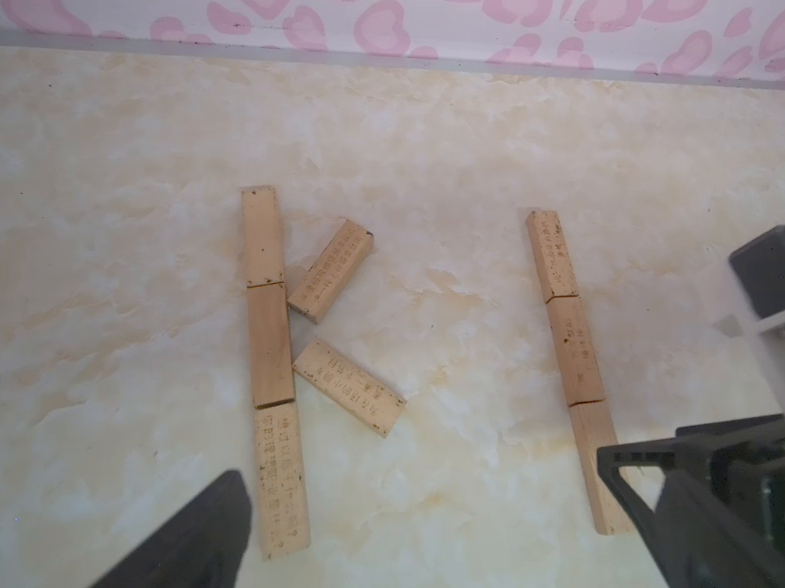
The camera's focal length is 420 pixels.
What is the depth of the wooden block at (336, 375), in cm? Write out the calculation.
Actual size ≈ 7.4 cm
Endpoints: (303, 351), (396, 420)
Size in the image = √((396 − 303)² + (420 − 351)²) = 116 px
Depth = focal length × actual size ÷ size in the image = 420 × 7.4 ÷ 116 = 26.8 cm
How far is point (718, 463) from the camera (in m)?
0.161
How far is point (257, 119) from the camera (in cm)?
37.0
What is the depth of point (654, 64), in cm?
52.9
